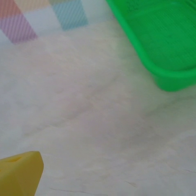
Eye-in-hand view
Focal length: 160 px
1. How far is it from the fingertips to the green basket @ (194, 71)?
209 mm.
